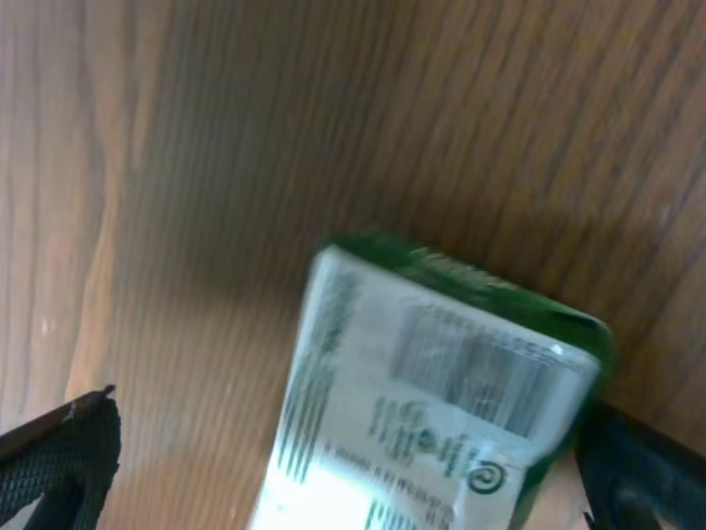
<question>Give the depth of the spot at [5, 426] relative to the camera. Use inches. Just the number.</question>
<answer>8.8</answer>
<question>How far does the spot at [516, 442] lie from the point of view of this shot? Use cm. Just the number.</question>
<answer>7.9</answer>
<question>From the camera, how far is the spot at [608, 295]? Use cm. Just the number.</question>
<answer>9.4</answer>
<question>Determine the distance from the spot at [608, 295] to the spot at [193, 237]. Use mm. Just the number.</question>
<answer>111</answer>
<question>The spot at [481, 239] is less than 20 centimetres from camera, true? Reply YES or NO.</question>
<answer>YES.</answer>
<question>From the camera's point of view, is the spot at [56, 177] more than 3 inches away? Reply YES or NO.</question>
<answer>YES.</answer>
